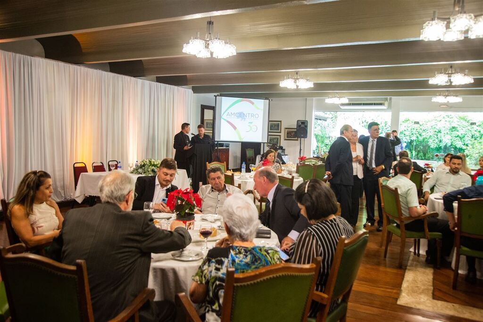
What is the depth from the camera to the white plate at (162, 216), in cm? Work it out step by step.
Opposite edges: (152, 215), (173, 216)
Actual size parallel to the image plane ~ 19.0 cm
Size in the image = sqrt((173 - 152)**2 + (216 - 215)**2) = 21 px
Focal length ~ 350 px
Depth = focal length * actual size / size in the image = 350 * 19.0 / 21 = 316.7 cm
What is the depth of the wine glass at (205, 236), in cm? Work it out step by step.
Opposite edges: (202, 226), (207, 251)
Actual size parallel to the image plane ~ 17.0 cm
Size in the image = sqrt((207 - 202)**2 + (251 - 226)**2) = 25 px
Depth = focal length * actual size / size in the image = 350 * 17.0 / 25 = 238.0 cm
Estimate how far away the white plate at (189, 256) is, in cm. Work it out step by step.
Opposite edges: (171, 255), (203, 255)
Actual size parallel to the image plane ~ 20.2 cm
Size in the image = 203 - 171 = 32 px
Depth = focal length * actual size / size in the image = 350 * 20.2 / 32 = 220.9 cm
